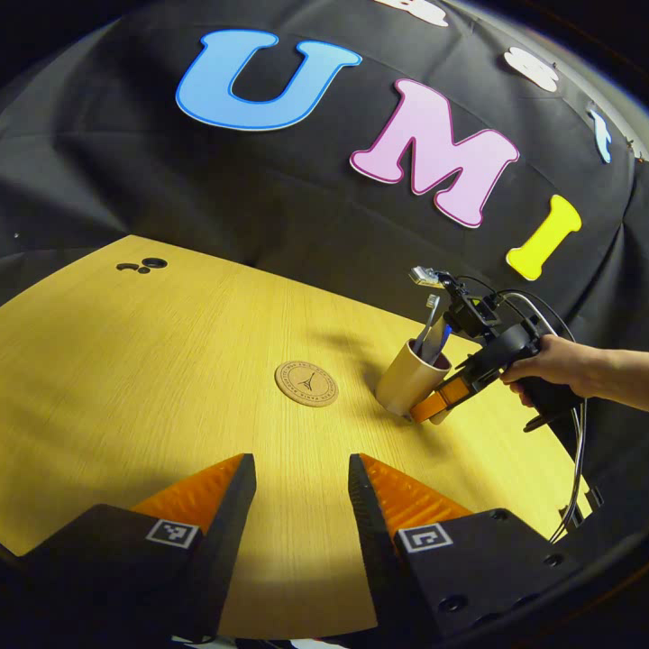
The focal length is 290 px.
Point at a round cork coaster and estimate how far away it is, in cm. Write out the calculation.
Position in the image: (306, 384)
Endpoints: (276, 370), (336, 396)
Size in the image = sqrt((336 - 276)^2 + (396 - 370)^2) = 65 px
Physical size: about 9.4 cm
Distance = focal length * physical size / size in the image = 290 * 9.4 / 65 = 41.9 cm
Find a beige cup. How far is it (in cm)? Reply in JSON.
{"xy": [411, 377], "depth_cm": 38.0}
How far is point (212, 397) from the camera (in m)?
0.310
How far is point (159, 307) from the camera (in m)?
0.413
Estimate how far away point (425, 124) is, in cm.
40.8
